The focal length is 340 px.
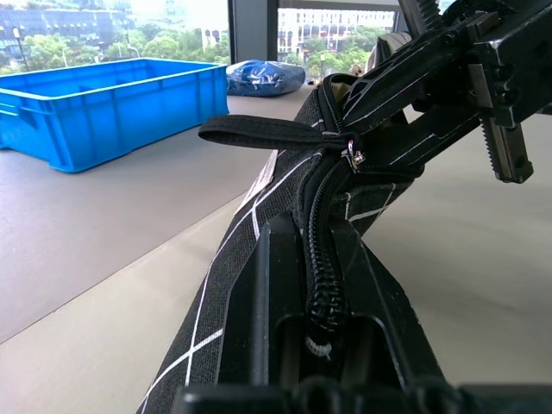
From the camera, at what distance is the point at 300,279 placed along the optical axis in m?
0.066

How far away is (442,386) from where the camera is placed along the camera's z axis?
0.167 ft

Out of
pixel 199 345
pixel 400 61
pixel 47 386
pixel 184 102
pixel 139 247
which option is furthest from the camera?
pixel 184 102

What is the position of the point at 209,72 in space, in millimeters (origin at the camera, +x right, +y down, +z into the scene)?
(-100, -214, 526)

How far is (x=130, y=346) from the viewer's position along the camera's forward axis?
16.4cm

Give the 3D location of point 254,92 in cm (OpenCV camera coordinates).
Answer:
(-3.9, -23.0, 66.6)

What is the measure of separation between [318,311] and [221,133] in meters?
0.071

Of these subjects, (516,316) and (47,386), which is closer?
(47,386)

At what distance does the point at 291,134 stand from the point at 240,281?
2.17 inches

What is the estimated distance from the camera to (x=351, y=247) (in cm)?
7.4

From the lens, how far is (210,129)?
0.112 meters

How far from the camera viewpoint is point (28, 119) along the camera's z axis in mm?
367

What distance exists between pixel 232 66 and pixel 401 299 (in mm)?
704

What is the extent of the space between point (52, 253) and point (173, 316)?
0.112m

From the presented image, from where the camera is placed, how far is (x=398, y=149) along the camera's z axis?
120mm

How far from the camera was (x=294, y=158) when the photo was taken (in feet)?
0.384

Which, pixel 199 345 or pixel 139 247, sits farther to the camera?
pixel 139 247

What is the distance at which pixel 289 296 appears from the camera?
0.204 ft

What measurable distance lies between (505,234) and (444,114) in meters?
0.168

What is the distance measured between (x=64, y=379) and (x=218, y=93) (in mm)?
482

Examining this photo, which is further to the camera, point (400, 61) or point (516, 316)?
point (516, 316)

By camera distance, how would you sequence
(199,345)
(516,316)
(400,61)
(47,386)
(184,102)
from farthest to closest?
(184,102) → (516,316) → (47,386) → (400,61) → (199,345)

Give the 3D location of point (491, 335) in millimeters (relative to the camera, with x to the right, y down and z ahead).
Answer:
(109, 63, 169)
